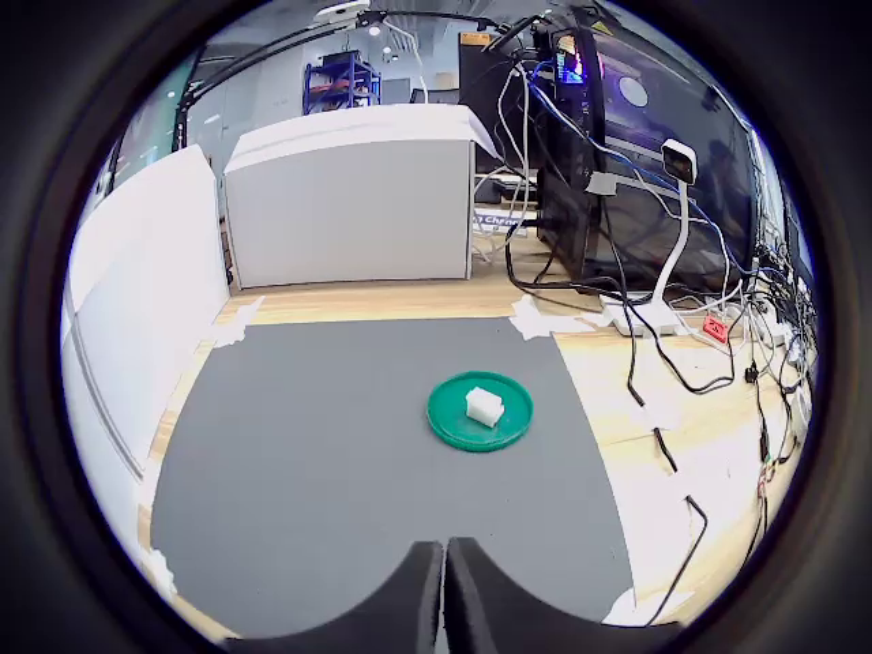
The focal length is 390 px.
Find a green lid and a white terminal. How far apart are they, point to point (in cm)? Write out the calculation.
Green lid: at (506, 428), depth: about 29.5 cm
White terminal: at (483, 405), depth: about 30.2 cm
Difference in the image plane: about 2.6 cm
Depth difference = 30.2 - 29.5 = 0.7 cm
Straight-line distance = sqrt(difference in the image plane^2 + depth difference^2) = sqrt(2.6^2 + 0.7^2) = 2.7 cm
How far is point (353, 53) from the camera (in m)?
3.014
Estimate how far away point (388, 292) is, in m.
0.481
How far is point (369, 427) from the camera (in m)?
0.301
